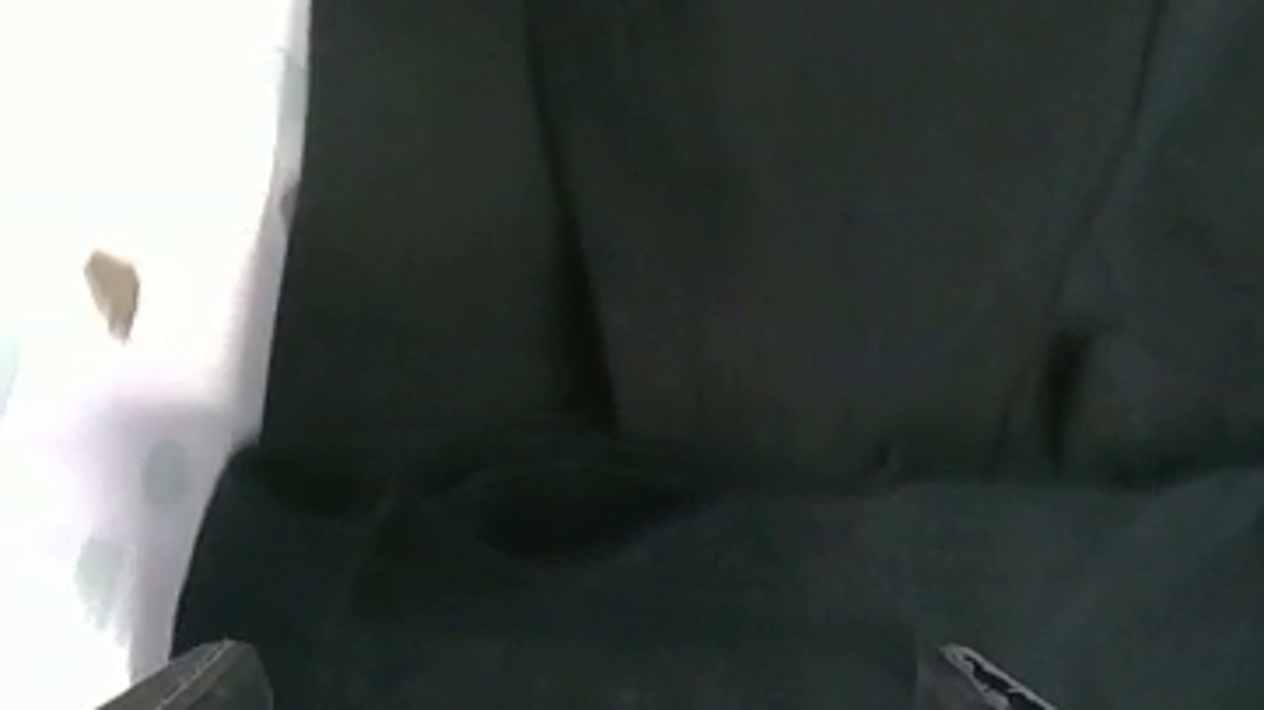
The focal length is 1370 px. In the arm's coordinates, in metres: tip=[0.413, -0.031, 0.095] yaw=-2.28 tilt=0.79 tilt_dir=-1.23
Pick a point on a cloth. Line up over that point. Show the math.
Cloth: pixel (852, 19)
Going straight down, the gripper lands at: (390, 533)
Gap right in the picture ≈ 0.085 m
Gap up in the picture ≈ 0.084 m
Picture right, in the arm's axes = (cos(yaw), sin(yaw)) = (cos(-2.28), sin(-2.28)) = (-0.651, -0.759)
Picture up, in the arm's axes = (-sin(yaw), cos(yaw)) = (0.759, -0.651)
Move = gap right × picture right + gap up × picture up = 0.085 × (-0.651, -0.759) + 0.084 × (0.759, -0.651) = (0.008, -0.119) m
Target = tip + move = (0.413, -0.031) + (0.008, -0.119) = (0.421, -0.150) m
Distance to move = √(0.008² + (-0.119)²) = 0.119 m
Lined up to begin with (within 0.02 m)? 0.119 ≥ 0.02, so no
